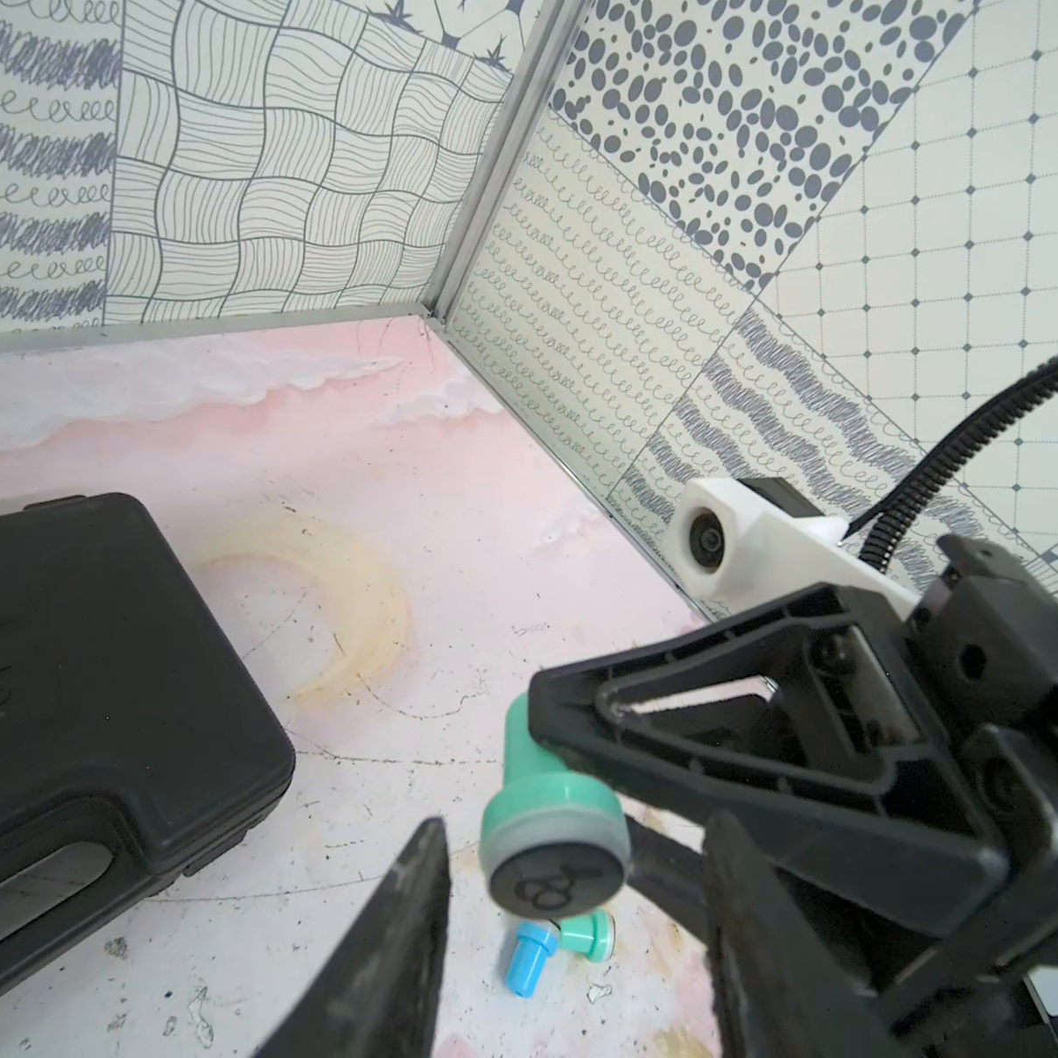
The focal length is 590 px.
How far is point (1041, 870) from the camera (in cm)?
8.9
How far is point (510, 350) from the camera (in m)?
0.81
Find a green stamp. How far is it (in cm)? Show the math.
Location: (555, 856)
Edges: (492, 799), (628, 831)
Apparent size = √((628 - 492)² + (831 - 799)²) = 140 px
Physical size ≈ 2.4 cm
Distance from the camera = focal length × physical size / apparent size = 590 × 2.4 / 140 = 10.1 cm
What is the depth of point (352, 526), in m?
0.49
